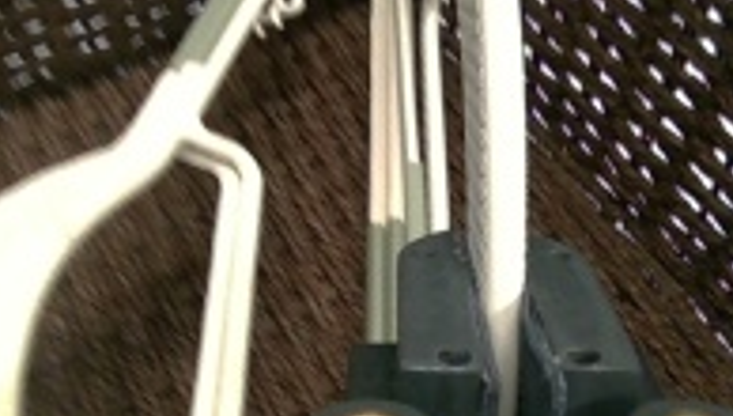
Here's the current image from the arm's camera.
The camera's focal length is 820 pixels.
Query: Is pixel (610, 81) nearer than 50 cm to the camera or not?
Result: Yes.
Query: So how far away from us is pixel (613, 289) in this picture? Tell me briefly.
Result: From where the picture was taken, pixel (613, 289) is about 27.3 cm away.
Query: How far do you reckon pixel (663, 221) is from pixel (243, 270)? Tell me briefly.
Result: The straight-line distance between pixel (663, 221) and pixel (243, 270) is 13.8 cm.
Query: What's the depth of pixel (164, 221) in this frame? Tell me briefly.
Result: Pixel (164, 221) lies at roughly 28.4 cm from the camera.
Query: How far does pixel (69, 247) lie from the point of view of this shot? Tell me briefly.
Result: From the lens, pixel (69, 247) is about 19.9 cm away.
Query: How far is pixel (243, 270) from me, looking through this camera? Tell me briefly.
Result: Pixel (243, 270) appears at a camera distance of 23.2 cm.
